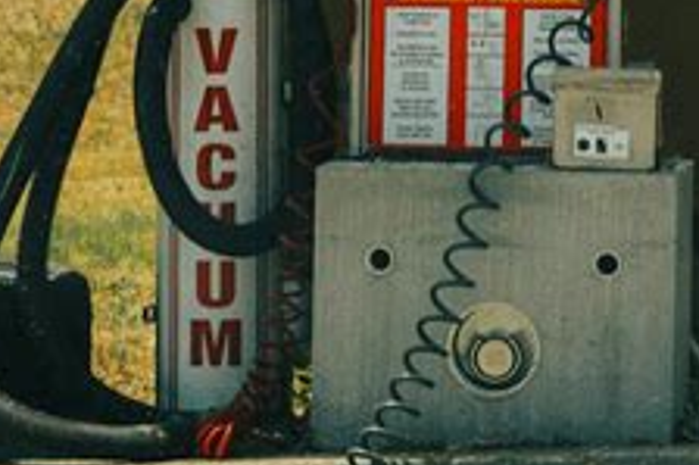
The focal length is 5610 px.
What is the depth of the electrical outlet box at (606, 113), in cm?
1421.9
